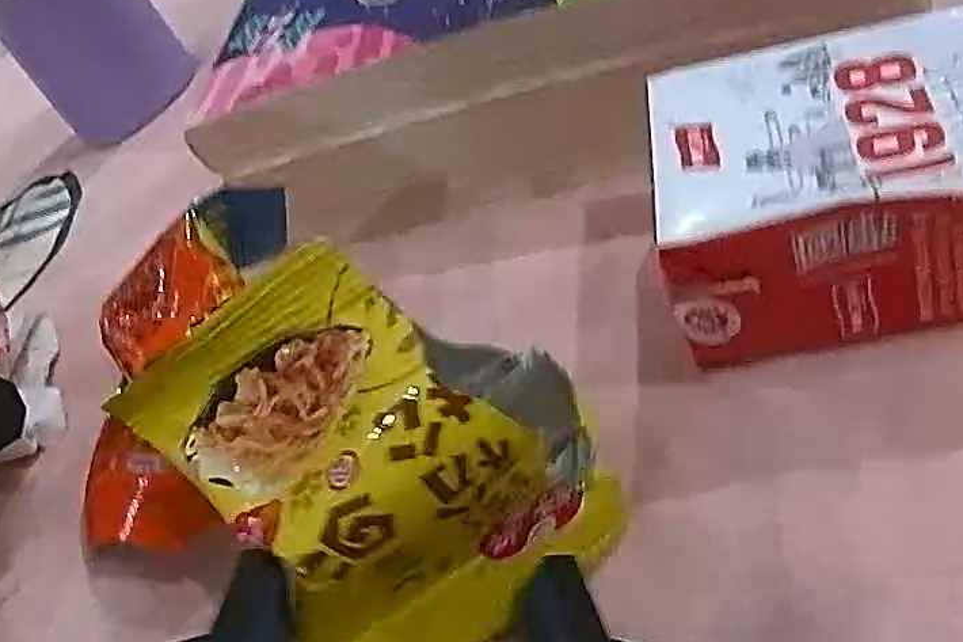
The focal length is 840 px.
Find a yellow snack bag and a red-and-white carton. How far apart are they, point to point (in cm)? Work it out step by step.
Yellow snack bag: pixel (408, 471), depth ≈ 10.9 cm
Red-and-white carton: pixel (943, 164), depth ≈ 10.3 cm
Difference in the image plane ≈ 9.1 cm
Depth difference = 10.9 - 10.3 = 0.6 cm
Distance = √(difference in the image plane² + depth difference²) = √(9.1² + 0.6²) = 9.1 cm
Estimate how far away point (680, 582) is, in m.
0.118
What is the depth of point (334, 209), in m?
0.204
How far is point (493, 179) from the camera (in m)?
0.187
